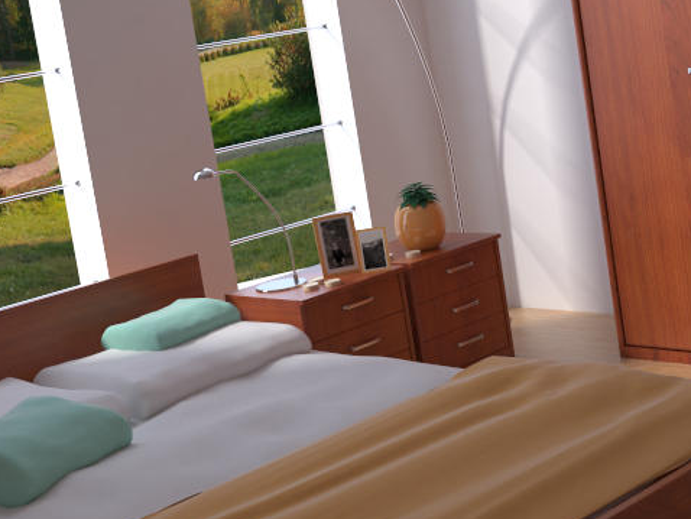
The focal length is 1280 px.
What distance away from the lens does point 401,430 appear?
2.77 meters

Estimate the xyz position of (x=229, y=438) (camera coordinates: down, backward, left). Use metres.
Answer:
(0.41, -2.94, 0.27)

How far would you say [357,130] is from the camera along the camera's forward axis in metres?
4.89

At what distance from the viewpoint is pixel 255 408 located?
3.12 meters

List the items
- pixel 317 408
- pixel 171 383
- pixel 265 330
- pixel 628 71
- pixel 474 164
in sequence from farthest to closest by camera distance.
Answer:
1. pixel 474 164
2. pixel 628 71
3. pixel 265 330
4. pixel 171 383
5. pixel 317 408

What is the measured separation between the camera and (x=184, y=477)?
8.96ft

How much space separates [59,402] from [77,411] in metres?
0.08

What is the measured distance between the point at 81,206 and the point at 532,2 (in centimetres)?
182

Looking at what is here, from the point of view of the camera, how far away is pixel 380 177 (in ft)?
16.3

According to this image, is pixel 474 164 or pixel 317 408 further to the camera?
pixel 474 164

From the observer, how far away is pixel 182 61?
170 inches

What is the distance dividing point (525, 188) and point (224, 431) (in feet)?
7.54

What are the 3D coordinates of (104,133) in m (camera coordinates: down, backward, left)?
(-0.41, -4.13, 0.79)

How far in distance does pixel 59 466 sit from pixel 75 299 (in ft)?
3.48

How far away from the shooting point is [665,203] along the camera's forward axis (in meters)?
3.99

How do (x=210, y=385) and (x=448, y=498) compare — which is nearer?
(x=448, y=498)

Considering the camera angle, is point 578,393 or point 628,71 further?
point 628,71

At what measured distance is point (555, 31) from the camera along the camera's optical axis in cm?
469

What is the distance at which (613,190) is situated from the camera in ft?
13.5

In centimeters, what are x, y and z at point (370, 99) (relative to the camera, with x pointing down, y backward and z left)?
(-62, -493, -10)

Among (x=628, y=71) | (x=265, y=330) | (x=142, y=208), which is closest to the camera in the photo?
(x=265, y=330)

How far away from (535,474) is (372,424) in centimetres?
49

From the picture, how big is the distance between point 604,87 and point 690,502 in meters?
1.89
